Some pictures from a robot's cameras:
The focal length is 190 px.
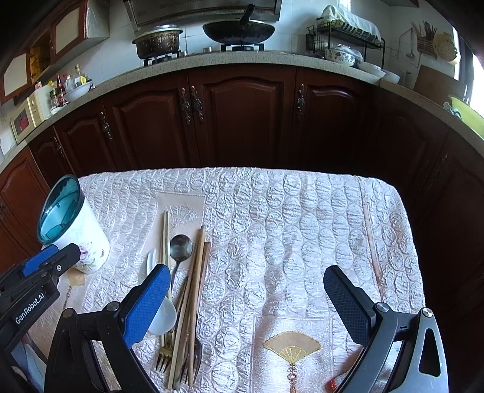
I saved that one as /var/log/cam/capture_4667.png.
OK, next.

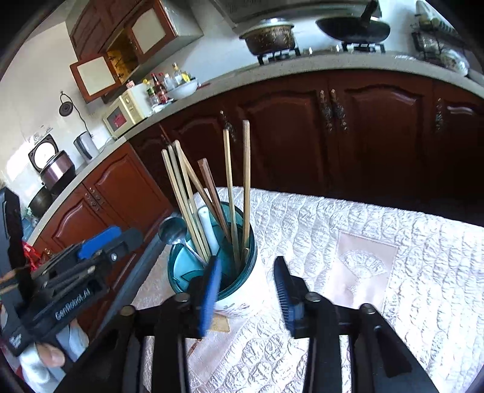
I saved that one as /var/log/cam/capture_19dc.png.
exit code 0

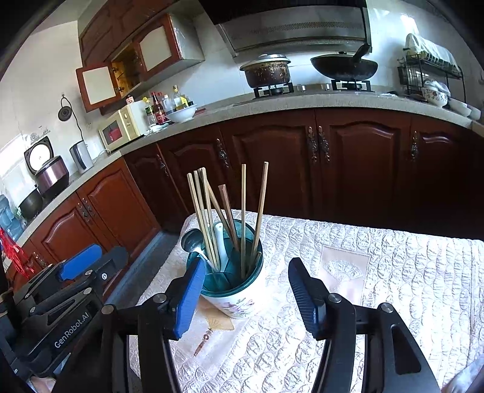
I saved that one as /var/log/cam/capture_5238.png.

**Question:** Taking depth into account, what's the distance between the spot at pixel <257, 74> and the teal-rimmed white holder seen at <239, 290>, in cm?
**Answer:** approx. 85.1 cm

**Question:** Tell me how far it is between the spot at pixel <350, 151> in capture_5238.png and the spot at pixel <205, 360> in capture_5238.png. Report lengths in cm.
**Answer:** approx. 76.5 cm

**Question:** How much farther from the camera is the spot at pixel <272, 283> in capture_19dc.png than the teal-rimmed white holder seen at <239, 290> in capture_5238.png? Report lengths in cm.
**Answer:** 5.8 cm

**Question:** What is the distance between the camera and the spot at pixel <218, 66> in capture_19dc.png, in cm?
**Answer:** approx. 94.9 cm

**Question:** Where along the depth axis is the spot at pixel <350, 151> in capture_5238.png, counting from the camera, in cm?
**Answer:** approx. 59.8 cm

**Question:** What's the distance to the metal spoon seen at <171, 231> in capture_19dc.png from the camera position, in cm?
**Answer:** approx. 22.5 cm

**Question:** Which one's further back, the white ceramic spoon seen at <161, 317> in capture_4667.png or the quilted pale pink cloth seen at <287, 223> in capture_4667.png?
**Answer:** the quilted pale pink cloth

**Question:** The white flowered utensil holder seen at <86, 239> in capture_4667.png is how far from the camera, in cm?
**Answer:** approx. 20.9 cm

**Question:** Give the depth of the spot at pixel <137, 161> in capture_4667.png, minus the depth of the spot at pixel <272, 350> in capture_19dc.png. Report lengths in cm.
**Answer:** 55.5 cm

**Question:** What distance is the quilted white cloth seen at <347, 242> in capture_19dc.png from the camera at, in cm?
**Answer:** approx. 25.2 cm

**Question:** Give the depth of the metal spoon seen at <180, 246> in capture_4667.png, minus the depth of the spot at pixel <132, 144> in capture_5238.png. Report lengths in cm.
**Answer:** -66.4 cm

